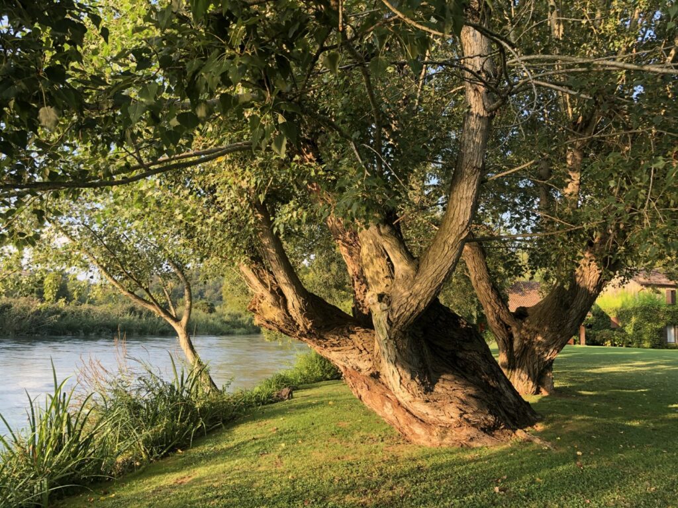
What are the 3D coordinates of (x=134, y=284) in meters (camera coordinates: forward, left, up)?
(10.82, 4.59, -0.69)

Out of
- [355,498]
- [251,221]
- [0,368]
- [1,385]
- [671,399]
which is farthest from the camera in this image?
[0,368]

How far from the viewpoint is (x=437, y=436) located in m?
5.75

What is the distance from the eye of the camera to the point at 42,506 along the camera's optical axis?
15.6 ft

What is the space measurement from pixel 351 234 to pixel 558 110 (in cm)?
485

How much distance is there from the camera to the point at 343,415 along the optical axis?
26.2ft

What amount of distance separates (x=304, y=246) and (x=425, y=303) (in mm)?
6588

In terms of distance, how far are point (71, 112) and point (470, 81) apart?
3074mm

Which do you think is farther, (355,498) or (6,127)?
(355,498)

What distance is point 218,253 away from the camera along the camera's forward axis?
629 centimetres

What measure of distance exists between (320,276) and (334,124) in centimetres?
1328

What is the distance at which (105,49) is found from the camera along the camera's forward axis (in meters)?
5.65

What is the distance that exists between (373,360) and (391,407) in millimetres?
762

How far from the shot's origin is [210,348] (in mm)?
22781

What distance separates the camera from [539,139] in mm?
5984

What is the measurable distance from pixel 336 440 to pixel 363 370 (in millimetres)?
1180

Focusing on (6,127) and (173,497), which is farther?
(173,497)

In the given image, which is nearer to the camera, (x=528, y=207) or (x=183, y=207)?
(x=183, y=207)

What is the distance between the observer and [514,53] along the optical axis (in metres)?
3.21

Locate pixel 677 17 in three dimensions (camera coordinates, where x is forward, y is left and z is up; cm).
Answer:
(506, -354, 248)

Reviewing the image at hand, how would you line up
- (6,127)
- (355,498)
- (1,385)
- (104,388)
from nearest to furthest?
1. (6,127)
2. (355,498)
3. (104,388)
4. (1,385)

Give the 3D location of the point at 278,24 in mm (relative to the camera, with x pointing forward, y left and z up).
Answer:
(2148, 269, 1023)

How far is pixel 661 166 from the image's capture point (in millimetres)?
3596
